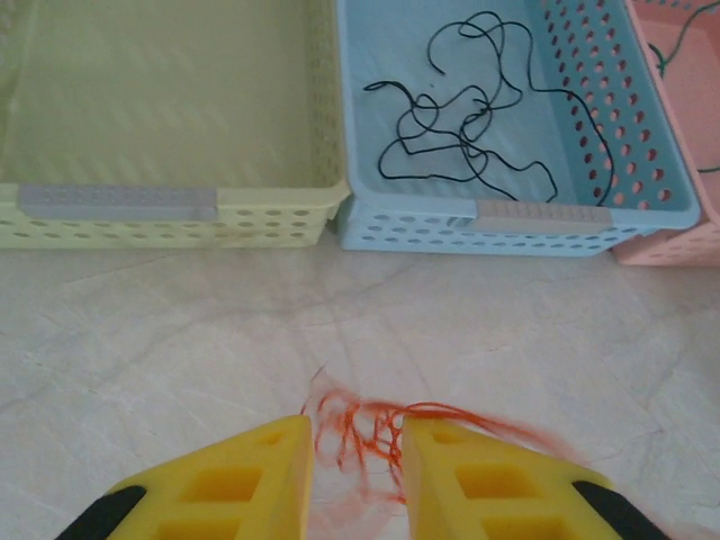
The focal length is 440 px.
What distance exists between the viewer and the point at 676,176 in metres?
0.262

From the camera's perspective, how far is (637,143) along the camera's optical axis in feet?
0.954

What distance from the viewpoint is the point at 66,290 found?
250mm

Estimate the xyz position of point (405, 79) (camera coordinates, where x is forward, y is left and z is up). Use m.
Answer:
(0.350, -0.041, 0.153)

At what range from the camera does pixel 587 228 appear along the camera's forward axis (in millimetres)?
237

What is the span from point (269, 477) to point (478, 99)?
13.77 inches

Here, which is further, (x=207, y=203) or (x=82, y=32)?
(x=82, y=32)

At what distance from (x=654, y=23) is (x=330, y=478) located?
1.700ft

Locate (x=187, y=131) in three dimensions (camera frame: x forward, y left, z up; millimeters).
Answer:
(296, 112, 95)

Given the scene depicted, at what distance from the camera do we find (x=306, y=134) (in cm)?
31.2

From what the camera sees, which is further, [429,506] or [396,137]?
[396,137]

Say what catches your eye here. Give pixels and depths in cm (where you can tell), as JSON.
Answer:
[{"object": "tangled dark cable", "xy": [450, 124]}, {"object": "yellow-green basket", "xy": [113, 203], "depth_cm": 18.7}]

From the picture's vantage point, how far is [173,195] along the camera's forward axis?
7.58 inches

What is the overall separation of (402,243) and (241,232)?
98 millimetres

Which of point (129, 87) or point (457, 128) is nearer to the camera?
point (129, 87)

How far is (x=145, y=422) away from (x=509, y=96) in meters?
0.355

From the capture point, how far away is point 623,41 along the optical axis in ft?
1.000

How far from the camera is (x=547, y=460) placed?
7.0cm
